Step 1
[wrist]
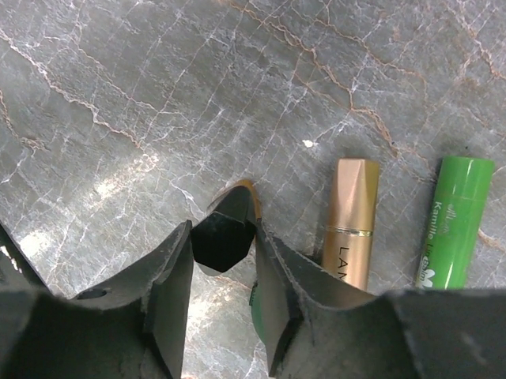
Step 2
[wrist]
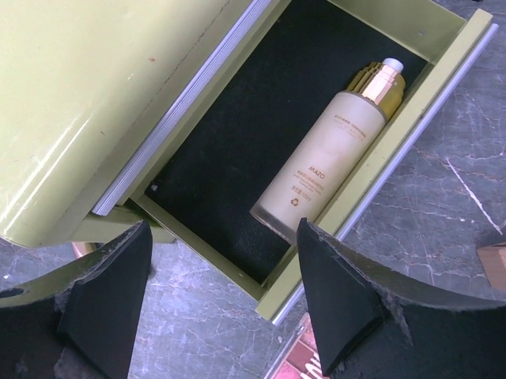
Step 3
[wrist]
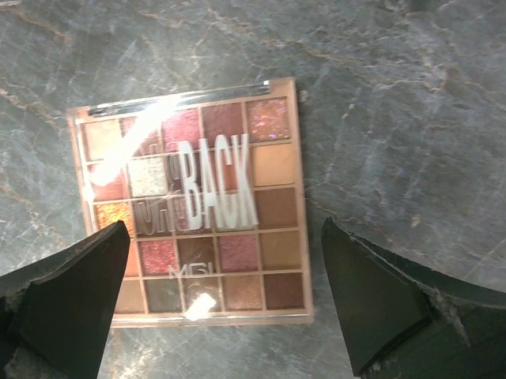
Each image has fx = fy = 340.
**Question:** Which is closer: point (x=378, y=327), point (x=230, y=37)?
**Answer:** point (x=378, y=327)

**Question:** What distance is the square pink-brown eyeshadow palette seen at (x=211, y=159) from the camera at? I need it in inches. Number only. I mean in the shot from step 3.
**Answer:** 6.1

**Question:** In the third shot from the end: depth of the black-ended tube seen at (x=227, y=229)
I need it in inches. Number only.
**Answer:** 5.2

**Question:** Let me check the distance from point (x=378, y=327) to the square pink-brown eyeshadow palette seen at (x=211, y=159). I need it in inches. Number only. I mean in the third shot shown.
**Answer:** 3.7

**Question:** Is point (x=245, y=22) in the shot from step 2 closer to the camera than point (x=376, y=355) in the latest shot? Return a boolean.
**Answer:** False

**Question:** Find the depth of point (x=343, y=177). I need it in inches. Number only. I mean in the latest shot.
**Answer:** 6.0

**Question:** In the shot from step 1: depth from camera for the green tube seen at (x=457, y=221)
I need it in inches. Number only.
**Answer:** 6.0

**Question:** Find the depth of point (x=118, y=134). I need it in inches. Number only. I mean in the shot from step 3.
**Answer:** 6.2

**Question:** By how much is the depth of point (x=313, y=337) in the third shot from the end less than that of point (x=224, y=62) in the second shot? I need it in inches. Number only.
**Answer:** 5.5

